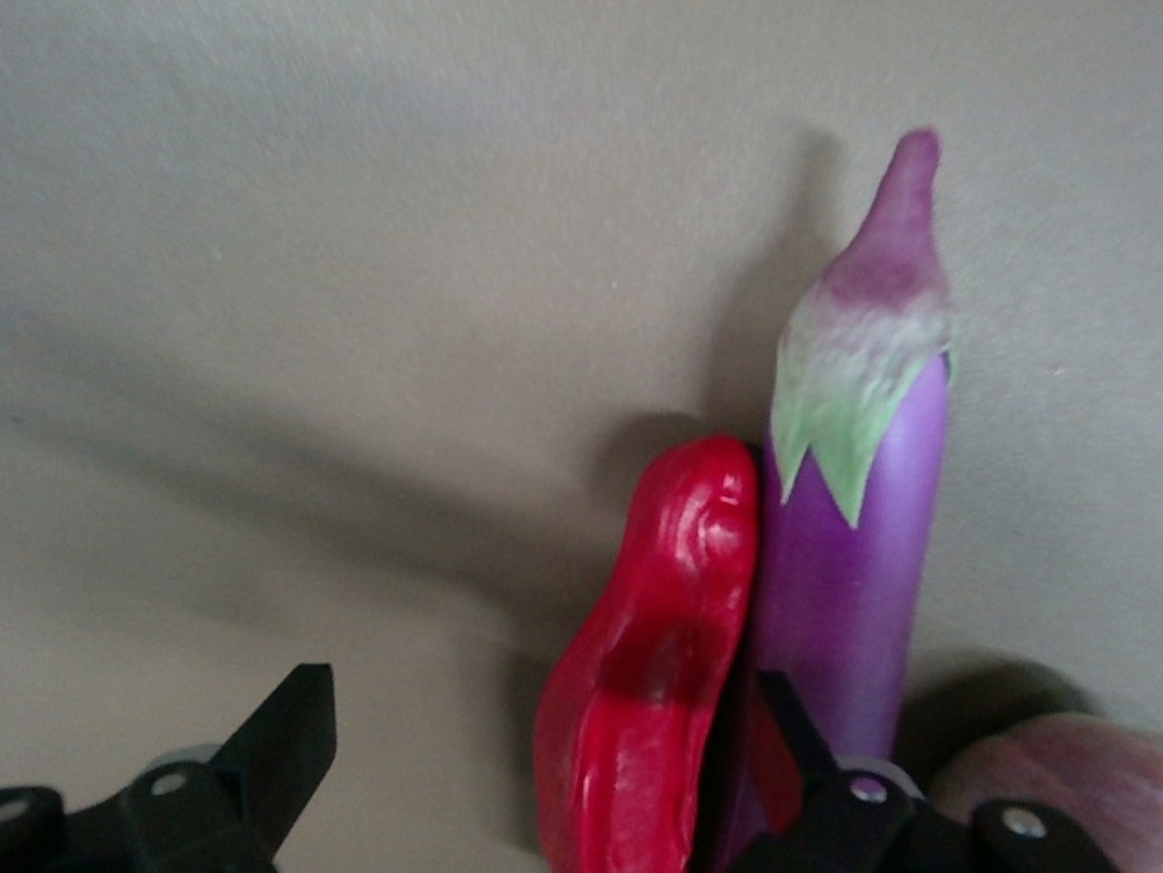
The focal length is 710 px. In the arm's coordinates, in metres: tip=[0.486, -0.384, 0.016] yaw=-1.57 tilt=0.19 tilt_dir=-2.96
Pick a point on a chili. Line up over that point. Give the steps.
Chili: pixel (655, 692)
Where the gripper would land: (543, 710)
Offset right in the image ≈ 0.025 m
Offset up in the image ≈ 0.011 m
Image right, in the arm's axes = (cos(yaw), sin(yaw)) = (cos(-1.57), sin(-1.57)) = (0.001, -1.000)
Image up, in the arm's axes = (-sin(yaw), cos(yaw)) = (1.000, 0.001)
Move = offset right · image right + offset up · image up = 0.025 · (0.001, -1.000) + 0.011 · (1.000, 0.001) = (0.011, -0.025) m
Goal = tip + move = (0.486, -0.384) + (0.011, -0.025) = (0.497, -0.409) m
Distance to move = √(0.011² + (-0.025)²) = 0.027 m
Lined up before the move (within 0.02 m)? 0.027 ≥ 0.02, so no
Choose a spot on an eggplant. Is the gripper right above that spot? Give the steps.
Eggplant: pixel (854, 546)
Where the gripper would land: (543, 710)
Offset right in the image ≈ 0.061 m
Offset up in the image ≈ 0.049 m
Image right, in the arm's axes = (cos(yaw), sin(yaw)) = (cos(-1.57), sin(-1.57)) = (0.001, -1.000)
Image up, in the arm's axes = (-sin(yaw), cos(yaw)) = (1.000, 0.001)
Move = offset right · image right + offset up · image up = 0.061 · (0.001, -1.000) + 0.049 · (1.000, 0.001) = (0.049, -0.061) m
Goal = tip + move = (0.486, -0.384) + (0.049, -0.061) = (0.535, -0.445) m
Distance to move = √(0.049² + (-0.061)²) = 0.078 m
Lined up (within 0.02 m)? 0.078 ≥ 0.02, so no
